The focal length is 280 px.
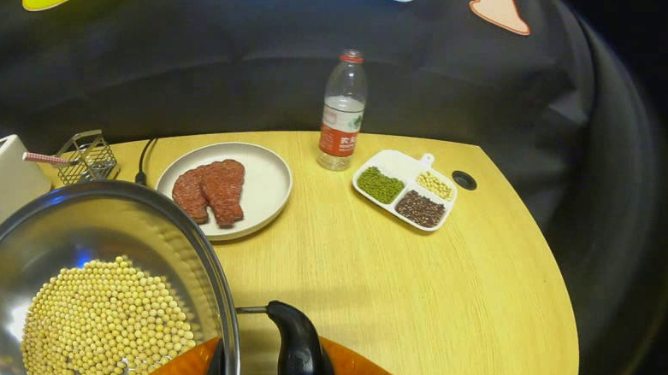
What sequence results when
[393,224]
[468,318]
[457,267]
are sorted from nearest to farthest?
1. [468,318]
2. [457,267]
3. [393,224]

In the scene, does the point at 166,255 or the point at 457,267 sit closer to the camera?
the point at 166,255

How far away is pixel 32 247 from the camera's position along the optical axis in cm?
12.6

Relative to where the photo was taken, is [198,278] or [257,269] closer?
[198,278]

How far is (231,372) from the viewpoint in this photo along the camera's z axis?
3.37 inches

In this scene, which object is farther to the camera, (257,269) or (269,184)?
(269,184)

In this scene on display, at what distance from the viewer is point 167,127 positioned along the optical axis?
19.16 inches

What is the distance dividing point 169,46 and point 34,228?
1.348 feet

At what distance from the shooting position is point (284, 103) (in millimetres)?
516

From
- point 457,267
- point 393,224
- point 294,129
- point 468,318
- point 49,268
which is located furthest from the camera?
point 294,129

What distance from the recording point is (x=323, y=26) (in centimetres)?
41.1

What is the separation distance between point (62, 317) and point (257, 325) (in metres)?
0.20

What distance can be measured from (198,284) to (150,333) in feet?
0.20

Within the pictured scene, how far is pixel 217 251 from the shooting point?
1.041ft

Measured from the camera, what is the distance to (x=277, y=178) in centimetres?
42.2

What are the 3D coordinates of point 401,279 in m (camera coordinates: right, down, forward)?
(0.090, 0.126, 0.323)

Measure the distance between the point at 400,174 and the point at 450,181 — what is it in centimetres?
9.6

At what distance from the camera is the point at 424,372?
8.97 inches

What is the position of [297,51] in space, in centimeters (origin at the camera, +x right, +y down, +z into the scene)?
(-4.7, -28.2, 44.1)

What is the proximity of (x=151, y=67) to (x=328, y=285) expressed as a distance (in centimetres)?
51.3

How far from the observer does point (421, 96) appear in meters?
0.54

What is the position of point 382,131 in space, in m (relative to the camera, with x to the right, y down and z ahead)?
(0.111, -0.142, 0.592)

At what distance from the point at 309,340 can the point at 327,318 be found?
18.8 centimetres
